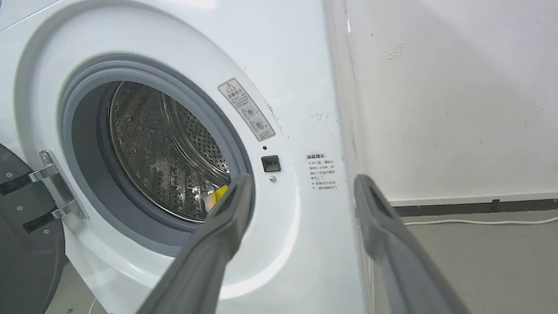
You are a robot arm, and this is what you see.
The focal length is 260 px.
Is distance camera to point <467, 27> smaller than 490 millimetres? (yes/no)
no
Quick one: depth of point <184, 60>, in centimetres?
around 31.1 centimetres
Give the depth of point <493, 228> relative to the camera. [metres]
around 0.709 metres
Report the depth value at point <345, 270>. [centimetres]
around 34.2 centimetres
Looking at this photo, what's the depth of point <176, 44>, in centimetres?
around 30.5 centimetres
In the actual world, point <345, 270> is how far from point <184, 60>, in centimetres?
around 33.7 centimetres
